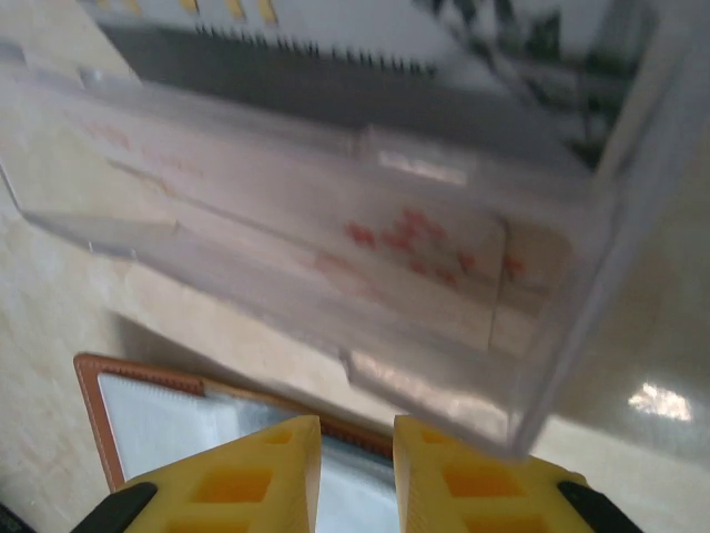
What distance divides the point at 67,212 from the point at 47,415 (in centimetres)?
14.9

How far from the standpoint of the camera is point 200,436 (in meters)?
0.148

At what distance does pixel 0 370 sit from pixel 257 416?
0.217 m

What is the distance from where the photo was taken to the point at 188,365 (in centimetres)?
15.9

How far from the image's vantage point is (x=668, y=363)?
0.268ft

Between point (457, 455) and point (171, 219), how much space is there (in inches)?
4.34

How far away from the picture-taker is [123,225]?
0.493ft

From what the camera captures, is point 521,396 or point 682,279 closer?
point 682,279

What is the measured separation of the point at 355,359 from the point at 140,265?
0.087m

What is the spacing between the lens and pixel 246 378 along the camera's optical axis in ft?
0.476

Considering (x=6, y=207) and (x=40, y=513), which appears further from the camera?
(x=40, y=513)

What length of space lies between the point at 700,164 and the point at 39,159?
0.654ft

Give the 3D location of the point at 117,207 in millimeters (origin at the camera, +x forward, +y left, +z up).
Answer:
(149, 82, 22)

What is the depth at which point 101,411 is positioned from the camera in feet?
0.553

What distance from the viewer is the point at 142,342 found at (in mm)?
169

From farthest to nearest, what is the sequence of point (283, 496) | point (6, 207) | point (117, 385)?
point (6, 207) → point (117, 385) → point (283, 496)

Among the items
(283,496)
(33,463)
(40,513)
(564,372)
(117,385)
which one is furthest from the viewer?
(40,513)

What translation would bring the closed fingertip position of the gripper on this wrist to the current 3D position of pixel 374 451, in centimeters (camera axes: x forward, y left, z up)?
(2.8, -0.5, -1.5)

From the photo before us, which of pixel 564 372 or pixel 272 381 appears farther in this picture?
pixel 272 381

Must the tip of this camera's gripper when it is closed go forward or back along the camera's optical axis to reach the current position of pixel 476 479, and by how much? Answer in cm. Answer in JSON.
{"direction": "back", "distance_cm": 2.3}

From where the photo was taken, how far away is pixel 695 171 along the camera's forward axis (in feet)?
0.231

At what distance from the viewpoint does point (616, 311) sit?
8.3 centimetres

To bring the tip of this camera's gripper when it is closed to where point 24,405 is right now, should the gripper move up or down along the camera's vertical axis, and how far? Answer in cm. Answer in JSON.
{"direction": "down", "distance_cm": 4.5}

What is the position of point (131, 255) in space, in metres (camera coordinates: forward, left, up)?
(0.154, 0.079, 0.005)

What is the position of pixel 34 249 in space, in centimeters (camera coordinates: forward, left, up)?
(18.7, 13.9, 1.0)

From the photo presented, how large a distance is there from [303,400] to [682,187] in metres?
0.109

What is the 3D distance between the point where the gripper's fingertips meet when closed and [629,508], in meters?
0.062
